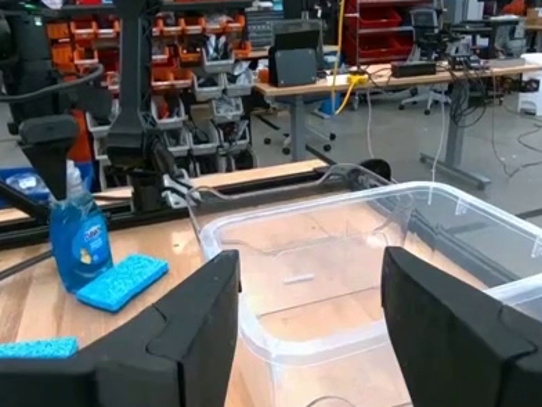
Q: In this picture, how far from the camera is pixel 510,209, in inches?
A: 103.3
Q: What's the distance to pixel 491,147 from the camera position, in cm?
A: 361.9
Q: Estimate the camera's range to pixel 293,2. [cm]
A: 466.5
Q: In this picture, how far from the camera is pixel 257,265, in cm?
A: 46.9
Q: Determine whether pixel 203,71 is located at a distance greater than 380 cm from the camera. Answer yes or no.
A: no
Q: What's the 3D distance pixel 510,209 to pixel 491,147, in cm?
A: 117.5
